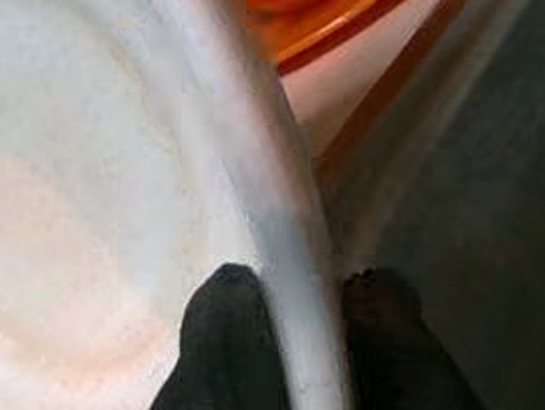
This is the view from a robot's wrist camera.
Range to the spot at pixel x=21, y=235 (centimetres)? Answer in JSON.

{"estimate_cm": 13.7}

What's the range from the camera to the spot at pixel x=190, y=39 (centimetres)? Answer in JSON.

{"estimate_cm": 6.2}

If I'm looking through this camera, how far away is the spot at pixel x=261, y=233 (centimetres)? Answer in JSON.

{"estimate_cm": 6.4}

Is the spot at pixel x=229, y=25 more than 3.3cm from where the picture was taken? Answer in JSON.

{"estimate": true}

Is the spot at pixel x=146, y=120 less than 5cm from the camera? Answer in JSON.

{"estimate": false}

